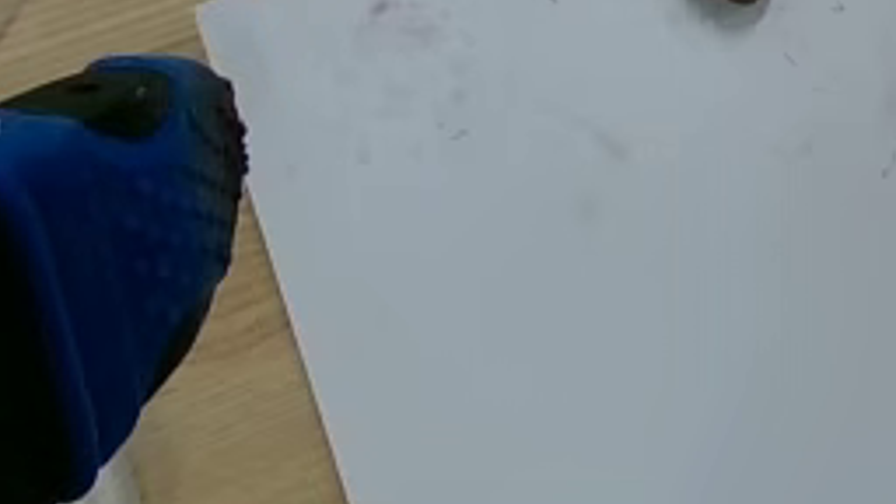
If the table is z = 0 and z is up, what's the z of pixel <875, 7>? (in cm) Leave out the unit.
0.0
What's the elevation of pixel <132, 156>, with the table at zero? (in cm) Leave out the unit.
20.3
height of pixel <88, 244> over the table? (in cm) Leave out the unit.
20.4
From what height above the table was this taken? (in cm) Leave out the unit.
29.2
